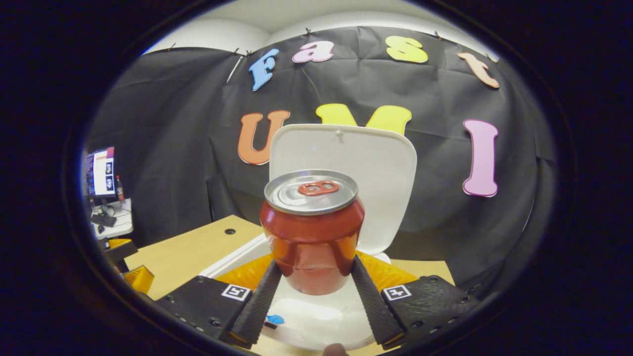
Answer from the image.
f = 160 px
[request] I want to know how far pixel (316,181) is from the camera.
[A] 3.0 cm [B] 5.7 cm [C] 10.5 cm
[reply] C
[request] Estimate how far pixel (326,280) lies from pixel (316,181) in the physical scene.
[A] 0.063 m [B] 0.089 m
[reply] B
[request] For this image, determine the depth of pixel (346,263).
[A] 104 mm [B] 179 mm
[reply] A
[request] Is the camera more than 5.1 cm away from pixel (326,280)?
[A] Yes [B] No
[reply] A
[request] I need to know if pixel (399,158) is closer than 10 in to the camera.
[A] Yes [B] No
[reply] A
